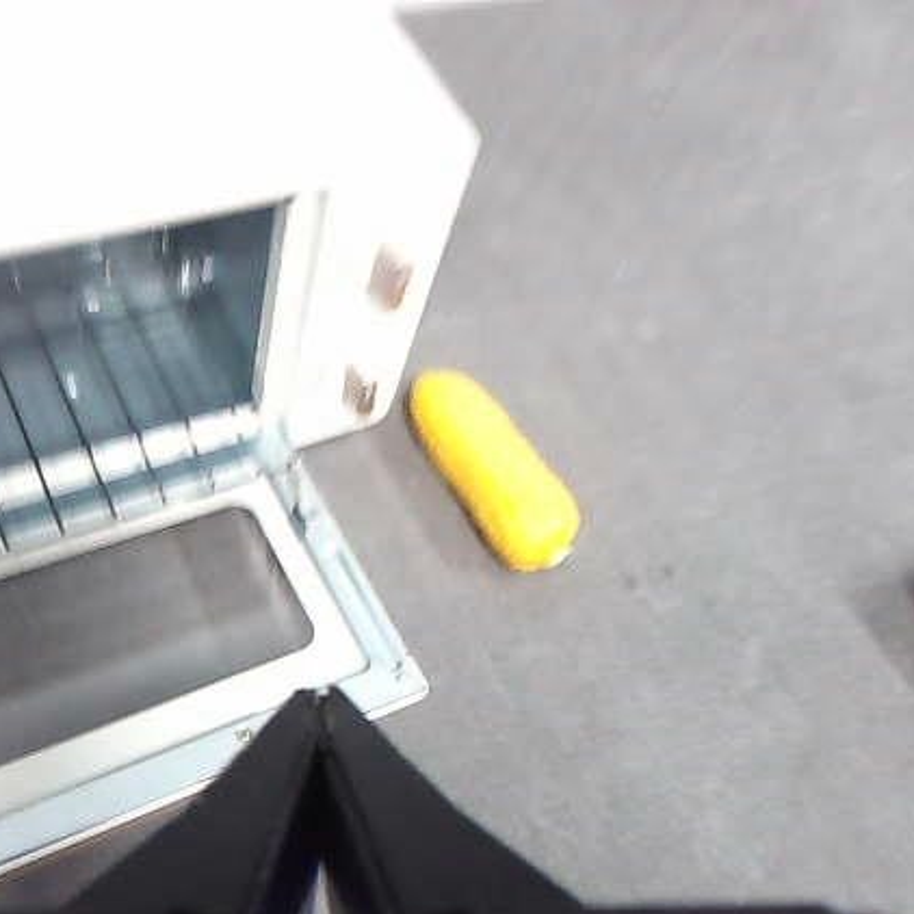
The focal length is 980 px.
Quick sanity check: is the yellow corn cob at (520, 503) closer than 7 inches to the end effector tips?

No

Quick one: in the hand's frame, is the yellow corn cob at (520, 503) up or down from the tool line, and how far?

3.8 inches down

